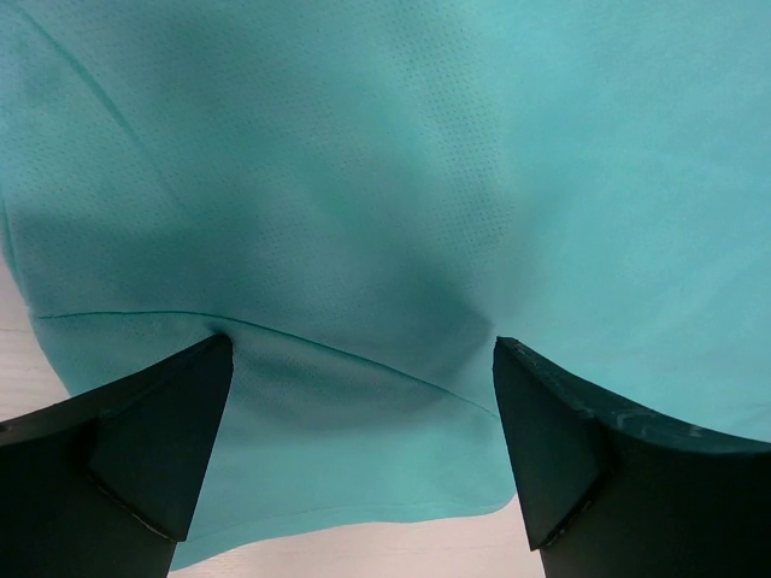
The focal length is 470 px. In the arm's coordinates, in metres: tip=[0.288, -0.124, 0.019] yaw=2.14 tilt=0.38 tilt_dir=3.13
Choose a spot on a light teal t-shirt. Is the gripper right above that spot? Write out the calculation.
Light teal t-shirt: pixel (359, 187)
Where the gripper would land: (355, 333)
Error right in the image ≈ 0.002 m
Error up in the image ≈ 0.050 m
Image right, in the arm's axes = (cos(yaw), sin(yaw)) = (cos(2.14), sin(2.14)) = (-0.539, 0.842)
Image up, in the arm's axes = (-sin(yaw), cos(yaw)) = (-0.842, -0.539)
Move = error right × image right + error up × image up = 0.002 × (-0.539, 0.842) + 0.050 × (-0.842, -0.539) = (-0.043, -0.025) m
Goal = tip + move = (0.288, -0.124) + (-0.043, -0.025) = (0.245, -0.149) m
Distance to move = √((-0.043)² + (-0.025)²) = 0.050 m
Lined up (within 0.02 m)? 0.050 ≥ 0.02, so no
